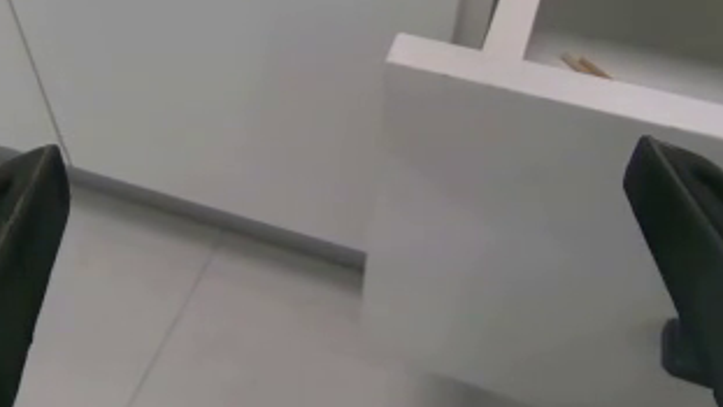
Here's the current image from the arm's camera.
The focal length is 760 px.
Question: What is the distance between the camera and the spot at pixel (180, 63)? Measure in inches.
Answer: about 24.6 inches

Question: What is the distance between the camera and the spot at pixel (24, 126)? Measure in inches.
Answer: about 29.3 inches

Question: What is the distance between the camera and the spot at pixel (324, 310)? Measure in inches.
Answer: about 31.6 inches

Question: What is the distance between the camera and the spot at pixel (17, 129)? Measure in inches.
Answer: about 29.6 inches

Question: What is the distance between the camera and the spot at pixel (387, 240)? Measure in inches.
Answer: about 13.3 inches

